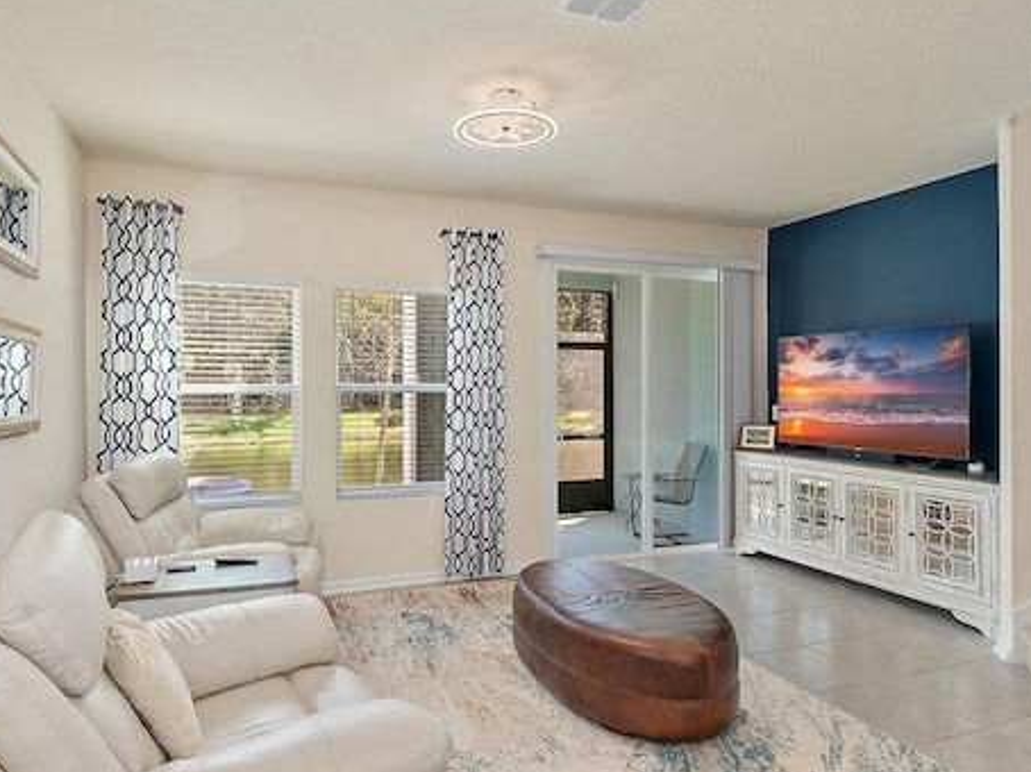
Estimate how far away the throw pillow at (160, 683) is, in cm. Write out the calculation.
Endpoints: (109, 613), (200, 752)
Real size ≈ 39.4 cm
Size in pixels = √((200 − 109)² + (752 − 613)²) = 166 px
Focal length ≈ 690 px
Depth = focal length × real size / size in pixels = 690 × 39.4 / 166 = 163.8 cm
